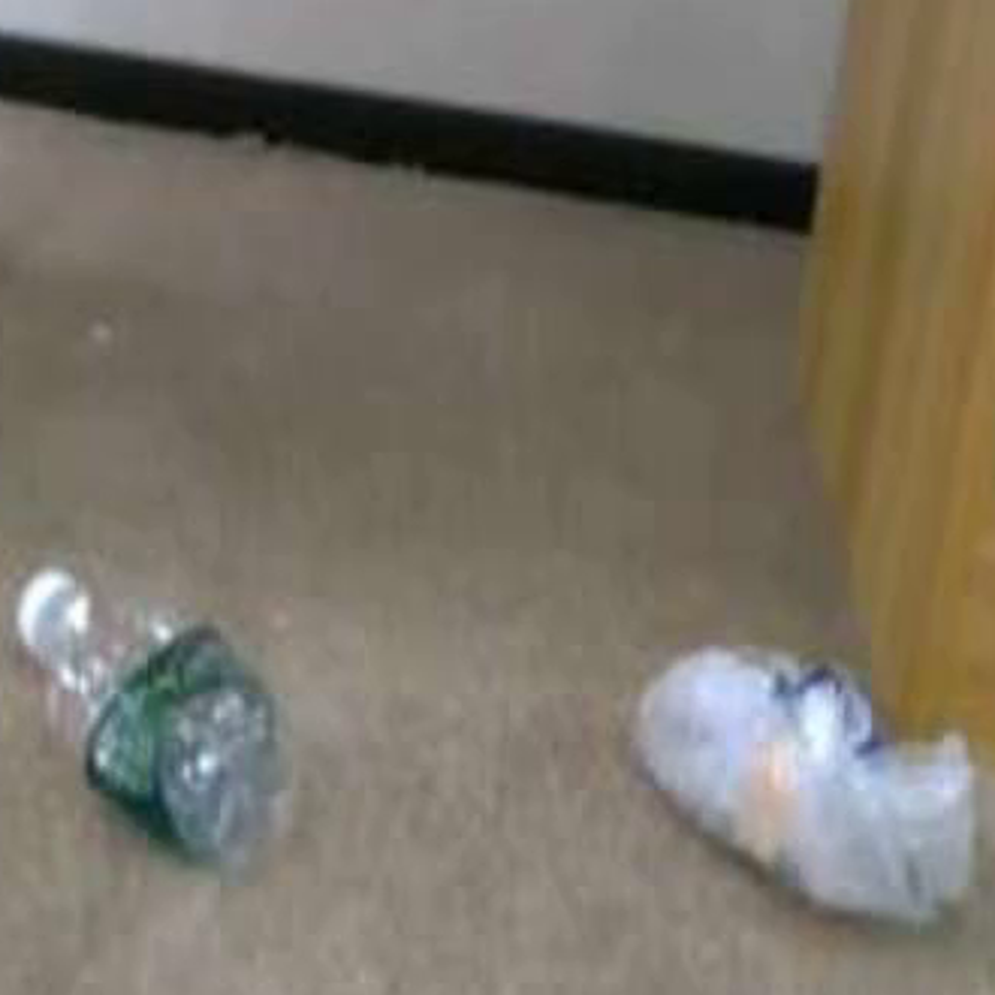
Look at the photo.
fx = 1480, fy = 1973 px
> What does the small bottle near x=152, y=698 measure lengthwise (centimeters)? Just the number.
15.7
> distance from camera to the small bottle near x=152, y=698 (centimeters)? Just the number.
61.2
